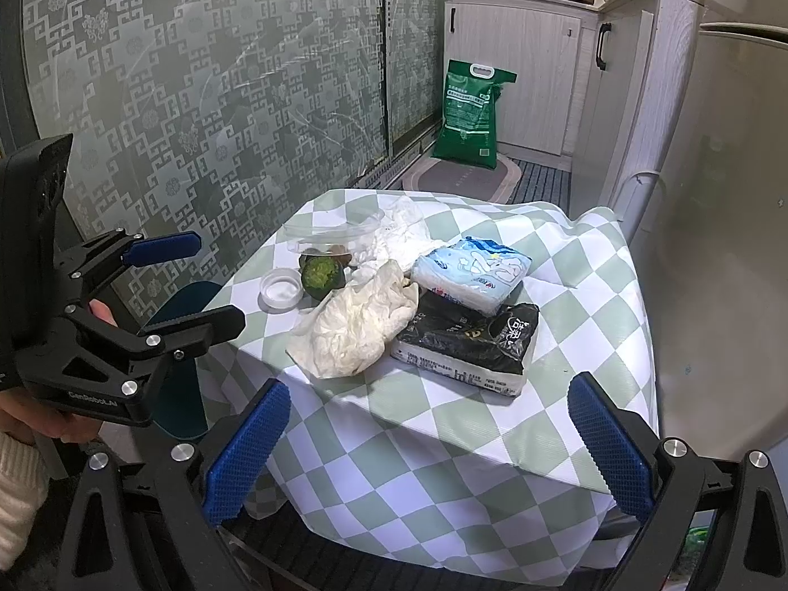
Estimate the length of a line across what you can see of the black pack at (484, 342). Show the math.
Real size ≈ 6.3 cm
Edge pixels: (407, 326), (527, 351)
Size in the image = √((527 - 407)² + (351 - 326)²) = 123 px
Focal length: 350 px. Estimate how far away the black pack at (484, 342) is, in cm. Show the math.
Depth = focal length · real size / size in the image = 350 · 6.3 / 123 = 17.9 cm
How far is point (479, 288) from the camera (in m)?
0.180
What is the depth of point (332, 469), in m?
0.175
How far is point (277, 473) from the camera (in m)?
0.210
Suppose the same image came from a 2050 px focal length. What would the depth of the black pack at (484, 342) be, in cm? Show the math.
Depth = focal length · real size / size in the image = 2050 · 6.3 / 123 = 105.0 cm
